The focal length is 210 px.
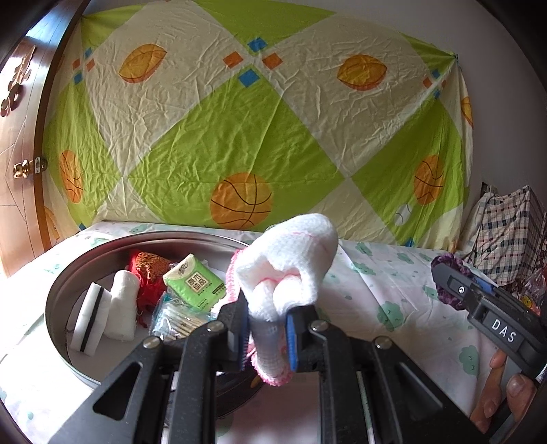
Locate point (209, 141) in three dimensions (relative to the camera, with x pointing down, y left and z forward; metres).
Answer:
(-0.202, 0.127, 0.417)

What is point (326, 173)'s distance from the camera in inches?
18.10

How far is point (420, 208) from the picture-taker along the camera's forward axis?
0.507 metres

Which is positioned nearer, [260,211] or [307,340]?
[307,340]

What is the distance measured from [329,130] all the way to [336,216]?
0.220 m

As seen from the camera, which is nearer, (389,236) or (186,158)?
(186,158)

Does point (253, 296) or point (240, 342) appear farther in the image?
point (253, 296)

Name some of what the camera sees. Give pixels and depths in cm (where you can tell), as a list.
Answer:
- red pouch (147, 273): 23.0 cm
- white sponge (90, 319)
- green tissue pack (195, 283): 21.9 cm
- rolled white cloth (123, 309): 16.6 cm
- round metal tin (65, 294)
- clear packet (176, 316)

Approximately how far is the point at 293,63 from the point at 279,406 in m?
0.581

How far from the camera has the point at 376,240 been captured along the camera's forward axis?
54.3 cm

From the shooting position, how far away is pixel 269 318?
0.291 ft

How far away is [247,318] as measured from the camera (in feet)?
0.289

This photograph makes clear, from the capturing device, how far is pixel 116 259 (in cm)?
25.0

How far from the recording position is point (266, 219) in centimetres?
50.9

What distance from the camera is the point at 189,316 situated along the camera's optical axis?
0.172 m

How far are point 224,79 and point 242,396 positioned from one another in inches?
21.02

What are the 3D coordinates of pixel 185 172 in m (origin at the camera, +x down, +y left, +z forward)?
(-0.140, 0.189, 0.441)

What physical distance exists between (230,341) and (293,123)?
44.8 centimetres
